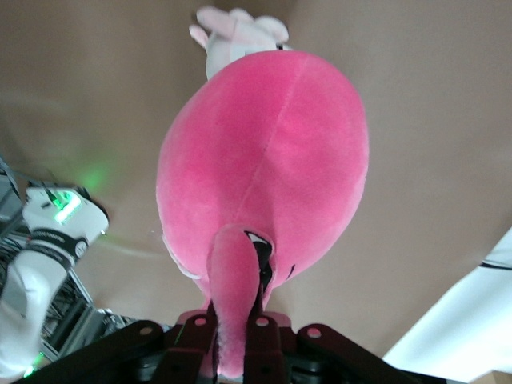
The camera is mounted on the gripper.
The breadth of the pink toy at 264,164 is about 4.6 inches.
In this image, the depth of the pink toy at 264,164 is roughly 6.3 inches.
